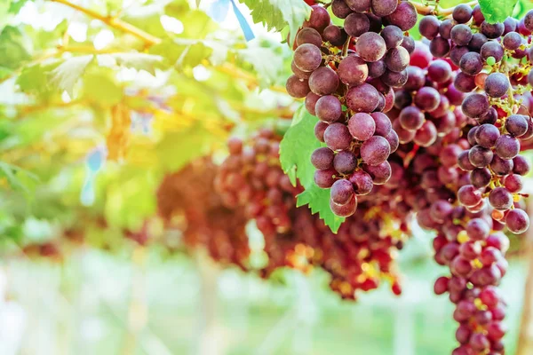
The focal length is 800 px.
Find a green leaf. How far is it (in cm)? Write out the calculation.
Pixel: (304, 168)
Endpoints: (294, 114), (333, 232)
Apparent size = √((333 - 294)² + (232 - 114)²) = 124 px
Physical size ≈ 9.4 cm
Depth = focal length · physical size / apparent size = 800 · 9.4 / 124 = 60.6 cm
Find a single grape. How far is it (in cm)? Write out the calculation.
Pixel: (323, 81)
Endpoints: (309, 87), (338, 75)
Apparent size = √((338 - 309)² + (87 - 75)²) = 31 px
Physical size ≈ 1.9 cm
Depth = focal length · physical size / apparent size = 800 · 1.9 / 31 = 49.0 cm
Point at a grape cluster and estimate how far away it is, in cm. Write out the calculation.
Pixel: (203, 214)
Endpoints: (172, 173), (246, 269)
Apparent size = √((246 - 172)² + (269 - 173)²) = 121 px
Physical size ≈ 18.1 cm
Depth = focal length · physical size / apparent size = 800 · 18.1 / 121 = 119.7 cm
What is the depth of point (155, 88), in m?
1.023
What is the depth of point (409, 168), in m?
0.673
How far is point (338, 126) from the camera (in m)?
0.504
